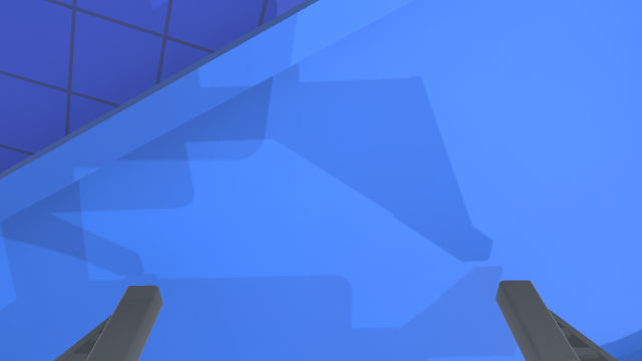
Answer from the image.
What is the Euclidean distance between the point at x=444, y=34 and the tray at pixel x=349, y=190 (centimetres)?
4.0cm

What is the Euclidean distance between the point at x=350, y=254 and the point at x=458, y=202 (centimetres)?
3.0cm

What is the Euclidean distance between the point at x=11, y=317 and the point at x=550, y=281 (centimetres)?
14.8cm

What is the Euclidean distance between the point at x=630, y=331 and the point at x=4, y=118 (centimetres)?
17.4cm

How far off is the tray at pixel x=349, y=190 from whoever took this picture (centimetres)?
10.3cm

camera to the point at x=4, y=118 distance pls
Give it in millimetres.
96mm

